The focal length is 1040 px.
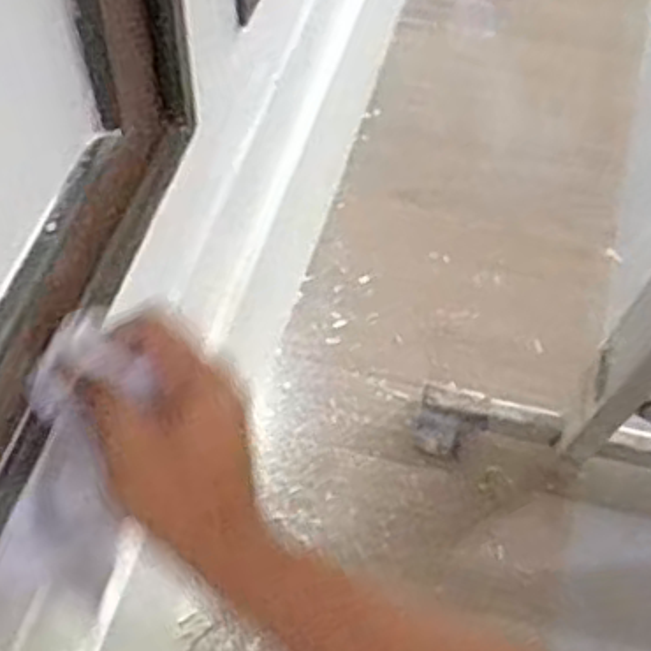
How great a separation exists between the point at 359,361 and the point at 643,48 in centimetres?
55.1

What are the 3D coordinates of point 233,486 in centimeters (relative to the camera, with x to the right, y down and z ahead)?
(-4.1, 7.2, 46.6)

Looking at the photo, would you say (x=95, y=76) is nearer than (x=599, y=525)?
Yes

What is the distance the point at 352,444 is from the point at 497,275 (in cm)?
23.9

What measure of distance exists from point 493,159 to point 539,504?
0.405 m

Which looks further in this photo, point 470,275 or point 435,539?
point 470,275

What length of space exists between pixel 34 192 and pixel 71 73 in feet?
0.185

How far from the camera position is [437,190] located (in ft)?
3.628

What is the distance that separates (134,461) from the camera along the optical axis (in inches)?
17.94

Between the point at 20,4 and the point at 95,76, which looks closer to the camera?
the point at 20,4

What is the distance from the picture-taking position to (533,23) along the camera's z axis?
4.095 feet

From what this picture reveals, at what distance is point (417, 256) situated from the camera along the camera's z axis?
1.061m

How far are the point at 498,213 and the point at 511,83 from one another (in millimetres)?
187

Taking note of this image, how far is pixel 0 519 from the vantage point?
480mm

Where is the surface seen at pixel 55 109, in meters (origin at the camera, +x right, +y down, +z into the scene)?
(-0.119, -0.095, 0.456)

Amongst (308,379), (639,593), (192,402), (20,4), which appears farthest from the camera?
(308,379)

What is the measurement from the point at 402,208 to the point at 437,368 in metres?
0.193

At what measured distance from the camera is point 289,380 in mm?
984

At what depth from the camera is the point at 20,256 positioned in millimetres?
452

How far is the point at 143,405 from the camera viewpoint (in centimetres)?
48.1

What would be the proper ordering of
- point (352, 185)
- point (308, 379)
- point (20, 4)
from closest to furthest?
point (20, 4) < point (308, 379) < point (352, 185)

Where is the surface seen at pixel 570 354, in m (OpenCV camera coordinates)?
(0.233, 0.028, 0.996)

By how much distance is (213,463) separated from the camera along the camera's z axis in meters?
0.460
